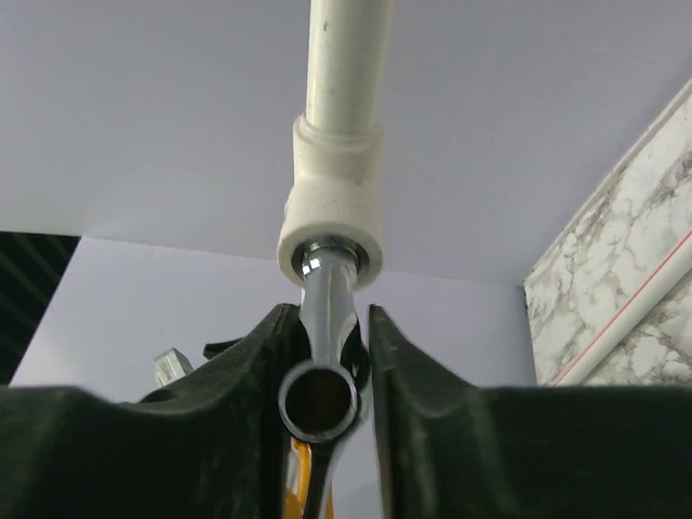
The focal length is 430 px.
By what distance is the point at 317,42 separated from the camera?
12.5cm

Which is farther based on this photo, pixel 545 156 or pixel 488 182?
pixel 488 182

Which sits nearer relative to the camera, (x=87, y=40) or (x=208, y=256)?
(x=87, y=40)

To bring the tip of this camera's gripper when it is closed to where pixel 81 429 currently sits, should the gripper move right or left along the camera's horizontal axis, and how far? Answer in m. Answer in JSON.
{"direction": "left", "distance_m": 0.019}

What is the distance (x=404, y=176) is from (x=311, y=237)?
545mm

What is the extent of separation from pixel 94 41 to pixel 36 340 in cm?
53.5

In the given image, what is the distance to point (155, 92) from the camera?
54.9 cm

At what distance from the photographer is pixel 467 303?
0.874 meters

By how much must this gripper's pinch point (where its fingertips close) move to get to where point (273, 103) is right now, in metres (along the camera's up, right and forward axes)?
(0.228, -0.094, 0.404)

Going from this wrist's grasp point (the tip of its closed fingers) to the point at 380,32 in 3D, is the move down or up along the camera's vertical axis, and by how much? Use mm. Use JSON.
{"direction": "up", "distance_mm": 87}

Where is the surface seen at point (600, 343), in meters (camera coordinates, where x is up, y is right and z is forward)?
(-0.103, 0.322, 0.538)

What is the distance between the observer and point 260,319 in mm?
810

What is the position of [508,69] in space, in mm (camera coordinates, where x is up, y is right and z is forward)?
(226, 187, 493)

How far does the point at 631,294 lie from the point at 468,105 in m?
0.315

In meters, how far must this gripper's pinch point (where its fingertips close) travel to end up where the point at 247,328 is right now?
0.681

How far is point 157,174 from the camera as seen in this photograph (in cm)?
68.5

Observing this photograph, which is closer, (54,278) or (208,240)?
(208,240)

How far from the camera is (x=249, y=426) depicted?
83mm

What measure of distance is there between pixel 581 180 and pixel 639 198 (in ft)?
0.343

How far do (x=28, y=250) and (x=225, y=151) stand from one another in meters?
2.521

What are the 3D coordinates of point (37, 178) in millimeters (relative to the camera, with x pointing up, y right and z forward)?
(143, -534, 715)

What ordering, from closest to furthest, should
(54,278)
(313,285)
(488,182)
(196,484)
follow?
(196,484) → (313,285) → (488,182) → (54,278)

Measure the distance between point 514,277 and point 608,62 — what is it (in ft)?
1.582

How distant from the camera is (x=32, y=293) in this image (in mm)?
2582

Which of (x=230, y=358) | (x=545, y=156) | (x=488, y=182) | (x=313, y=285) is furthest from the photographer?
(x=488, y=182)

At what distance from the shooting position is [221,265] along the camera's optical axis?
0.863 metres

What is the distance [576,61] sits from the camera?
475 millimetres
